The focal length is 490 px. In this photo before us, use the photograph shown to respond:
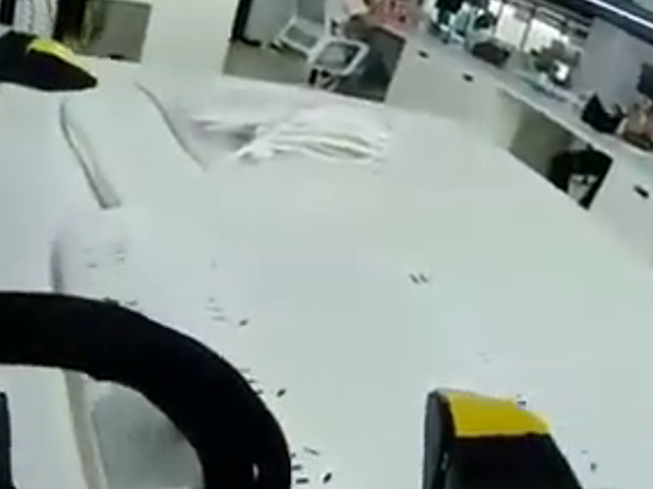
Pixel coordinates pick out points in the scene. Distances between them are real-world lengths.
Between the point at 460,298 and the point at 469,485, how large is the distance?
315 mm

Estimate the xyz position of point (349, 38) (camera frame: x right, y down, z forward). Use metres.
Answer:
(0.193, -1.341, 3.016)

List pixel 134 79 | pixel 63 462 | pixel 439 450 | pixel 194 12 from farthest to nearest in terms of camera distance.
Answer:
pixel 194 12, pixel 134 79, pixel 63 462, pixel 439 450

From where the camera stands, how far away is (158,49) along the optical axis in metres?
1.96

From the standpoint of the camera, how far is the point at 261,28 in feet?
13.70

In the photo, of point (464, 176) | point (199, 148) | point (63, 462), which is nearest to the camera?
point (63, 462)

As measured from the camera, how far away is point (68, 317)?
0.252 feet

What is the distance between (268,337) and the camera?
271 millimetres

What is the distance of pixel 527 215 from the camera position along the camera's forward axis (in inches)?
25.31

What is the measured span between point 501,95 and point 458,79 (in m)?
0.30

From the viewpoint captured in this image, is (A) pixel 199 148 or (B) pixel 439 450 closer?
(B) pixel 439 450

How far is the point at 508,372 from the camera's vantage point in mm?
326

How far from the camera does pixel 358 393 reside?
262 millimetres

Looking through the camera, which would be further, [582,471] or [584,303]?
[584,303]

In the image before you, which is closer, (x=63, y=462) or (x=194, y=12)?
(x=63, y=462)

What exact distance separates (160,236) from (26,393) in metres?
0.12

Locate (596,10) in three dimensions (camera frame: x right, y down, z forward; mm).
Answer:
(2908, -2197, 4023)

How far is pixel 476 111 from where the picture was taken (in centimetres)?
255.3

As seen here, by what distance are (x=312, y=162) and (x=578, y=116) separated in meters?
2.72

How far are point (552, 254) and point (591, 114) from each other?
255.6 cm

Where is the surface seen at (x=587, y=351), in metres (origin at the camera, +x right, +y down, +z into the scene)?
(0.239, 0.100, 0.390)

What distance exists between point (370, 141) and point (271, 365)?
1.142ft

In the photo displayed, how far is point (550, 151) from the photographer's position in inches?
106.92
